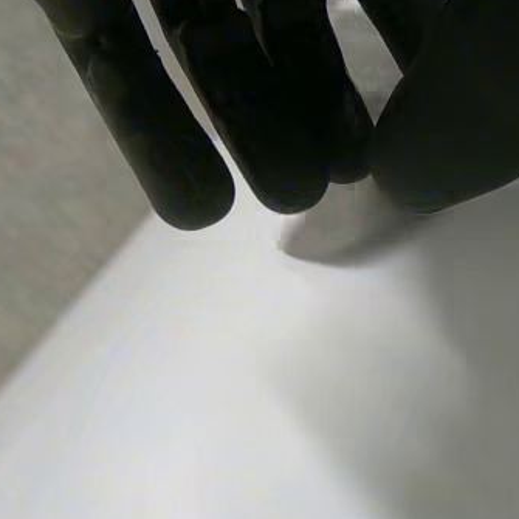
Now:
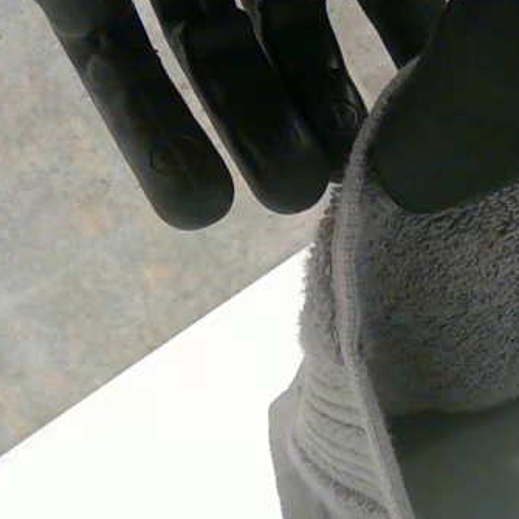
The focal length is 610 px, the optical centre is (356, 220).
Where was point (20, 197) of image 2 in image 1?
out of view
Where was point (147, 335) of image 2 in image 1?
[87, 264]
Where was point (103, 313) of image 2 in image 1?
[37, 256]
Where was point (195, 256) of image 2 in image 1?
[109, 180]
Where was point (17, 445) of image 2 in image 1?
out of view
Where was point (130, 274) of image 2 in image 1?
[52, 213]
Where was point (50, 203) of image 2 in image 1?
out of view
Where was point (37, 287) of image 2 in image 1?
out of view
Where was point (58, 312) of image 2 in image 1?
out of view
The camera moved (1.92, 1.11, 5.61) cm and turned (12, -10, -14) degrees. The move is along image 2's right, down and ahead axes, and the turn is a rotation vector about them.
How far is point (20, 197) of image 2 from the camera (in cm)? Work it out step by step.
Match in image 1: out of view, so can't triangulate
Estimated depth: about 58.5 cm
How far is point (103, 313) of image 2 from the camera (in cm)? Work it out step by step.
Match in image 1: (37, 256)
Lens distortion: small
Without the rotation = (37, 256) rotated by (-12, 10, 14) degrees = (142, 316)
Disparity in x = 142 - 103 = 39 px
Pixels from centre = 142 - 356 = -214 px
Depth = (focal length * move right - pixels from centre * move ahead) / disparity = (610 * 1.92 - (-214) * 5.61) / 39 = (1171.2 - (-1200.54)) / 39 = 2371.74 / 39 = 60.8 cm
